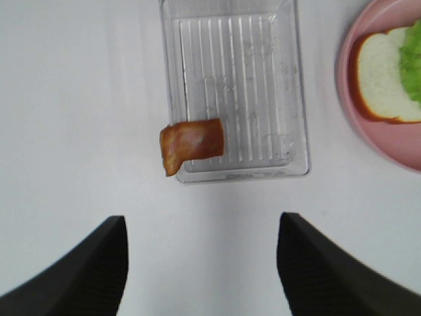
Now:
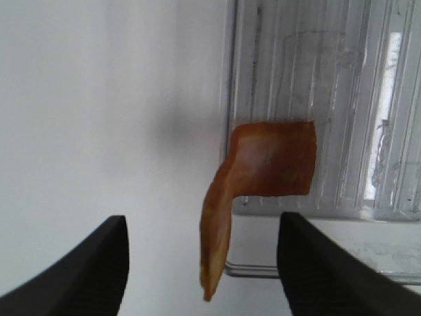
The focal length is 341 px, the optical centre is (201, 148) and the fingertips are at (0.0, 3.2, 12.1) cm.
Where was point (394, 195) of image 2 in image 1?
[268, 152]
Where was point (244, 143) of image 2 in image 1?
[185, 131]
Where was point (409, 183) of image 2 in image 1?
[275, 145]
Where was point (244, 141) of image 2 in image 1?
[185, 130]
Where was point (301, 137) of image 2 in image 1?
[214, 126]
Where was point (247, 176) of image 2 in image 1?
[191, 149]
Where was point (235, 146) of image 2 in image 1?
[178, 130]
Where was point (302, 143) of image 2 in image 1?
[215, 129]
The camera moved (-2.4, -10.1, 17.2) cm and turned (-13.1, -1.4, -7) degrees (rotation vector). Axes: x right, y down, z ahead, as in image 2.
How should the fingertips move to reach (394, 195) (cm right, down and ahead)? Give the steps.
Same point in image 1: (268, 152)
Lens distortion: small
Corrected for the turn = (268, 152) rotated by (13.1, 1.4, 7) degrees = (282, 82)
Disparity in y = 82 - 195 = -113 px
Pixels from centre = 82 - 148 = -66 px
Depth = (focal length * move down - pixels from centre * move ahead) / disparity = (341 * (-10.1) - (-66) * 17.2) / (-113) = (-3444.1 - (-1135.2)) / (-113) = -2308.9 / (-113) = 20.4 cm
Right of the camera = (x - centre x) * depth / focal length = (394 - 201) * 20.4 / 341 = 11.5 cm
Down from the camera = (y - centre y) * depth / focal length = (195 - 148) * 20.4 / 341 = 2.8 cm
Offset = (right, down, depth) - fingertips = (11.5, 2.8, 20.4) - (0.0, 3.2, 12.1) = (11.5, -0.4, 8.3) cm
Between the fingers? no
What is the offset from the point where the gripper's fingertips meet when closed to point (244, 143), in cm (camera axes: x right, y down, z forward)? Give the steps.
Same point in image 1: (185, 131)
Lens distortion: small
Corrected for the turn = (185, 131) rotated by (13.1, 1.4, 7) degrees = (200, 49)
Disparity in y = 49 - 143 = -94 px
Pixels from centre = 49 - 148 = -99 px
Depth = (focal length * move down - pixels from centre * move ahead) / disparity = (341 * (-10.1) - (-99) * 17.2) / (-94) = (-3444.1 - (-1702.8)) / (-94) = -1741.3 / (-94) = 18.5 cm
Right of the camera = (x - centre x) * depth / focal length = (244 - 201) * 18.5 / 341 = 2.3 cm
Down from the camera = (y - centre y) * depth / focal length = (143 - 148) * 18.5 / 341 = -0.3 cm
Offset = (right, down, depth) - fingertips = (2.3, -0.3, 18.5) - (0.0, 3.2, 12.1) = (2.3, -3.5, 6.4) cm
Between the fingers? no
